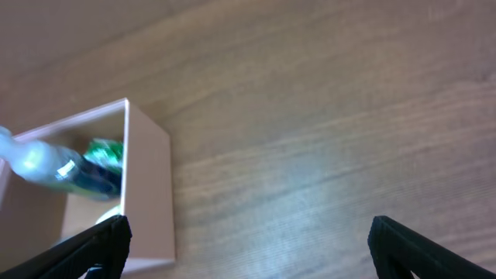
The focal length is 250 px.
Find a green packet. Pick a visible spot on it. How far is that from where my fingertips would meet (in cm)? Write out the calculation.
Where the fingertips would meet: pixel (245, 230), depth ≈ 9.5 cm
Green packet: pixel (104, 153), depth ≈ 29.7 cm
Forward = object depth - fingertip depth = 29.7 - 9.5 = 20.2 cm
Right of the fingertips ≈ -16.8 cm
Down from the fingertips ≈ -1.7 cm
Total distance = √(forward² + right² + down²) = √(20.2² + (-16.8)² + (-1.7)²) = 26.3 cm
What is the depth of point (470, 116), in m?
0.30
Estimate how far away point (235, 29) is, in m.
0.47
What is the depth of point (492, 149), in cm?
27.9
